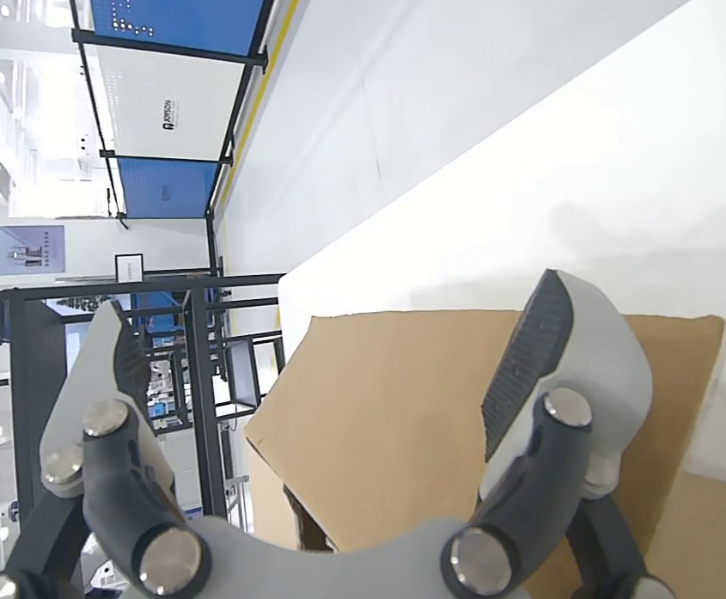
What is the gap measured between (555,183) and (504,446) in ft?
0.650

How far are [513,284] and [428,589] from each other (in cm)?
24.0

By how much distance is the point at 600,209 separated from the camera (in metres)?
0.217

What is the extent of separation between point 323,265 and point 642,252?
17.75 inches

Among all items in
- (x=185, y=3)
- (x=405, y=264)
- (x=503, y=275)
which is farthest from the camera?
(x=185, y=3)

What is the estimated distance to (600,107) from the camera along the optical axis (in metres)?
0.206

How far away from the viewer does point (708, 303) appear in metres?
0.181

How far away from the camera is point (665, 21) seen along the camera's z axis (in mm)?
172

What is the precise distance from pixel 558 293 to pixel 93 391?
10.2 cm

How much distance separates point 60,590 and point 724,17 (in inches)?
10.57

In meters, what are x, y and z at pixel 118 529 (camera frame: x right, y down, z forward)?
(-0.038, 0.036, 0.064)

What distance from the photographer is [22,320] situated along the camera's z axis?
29.47 inches

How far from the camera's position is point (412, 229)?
37.8 cm

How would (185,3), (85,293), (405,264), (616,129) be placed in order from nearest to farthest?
(616,129), (405,264), (85,293), (185,3)

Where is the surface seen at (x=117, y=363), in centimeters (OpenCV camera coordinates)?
(-5.6, 1.6, 9.3)

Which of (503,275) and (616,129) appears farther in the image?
(503,275)

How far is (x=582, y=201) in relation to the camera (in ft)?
0.737

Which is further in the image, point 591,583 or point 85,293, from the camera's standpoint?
point 85,293

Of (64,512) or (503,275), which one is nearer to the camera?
(64,512)

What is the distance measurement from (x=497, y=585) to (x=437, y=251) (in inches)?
11.85

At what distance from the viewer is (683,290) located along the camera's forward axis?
0.189 meters

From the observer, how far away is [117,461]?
7.2 centimetres

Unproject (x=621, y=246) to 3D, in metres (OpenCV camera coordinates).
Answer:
(0.129, -0.024, 0.211)
